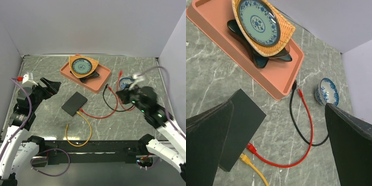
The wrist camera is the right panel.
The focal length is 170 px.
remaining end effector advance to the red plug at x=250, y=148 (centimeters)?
approximately 5.2 centimeters

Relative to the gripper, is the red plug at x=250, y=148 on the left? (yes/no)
yes

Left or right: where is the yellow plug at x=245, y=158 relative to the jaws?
left

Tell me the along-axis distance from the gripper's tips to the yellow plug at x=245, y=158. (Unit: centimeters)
approximately 2.7 centimeters

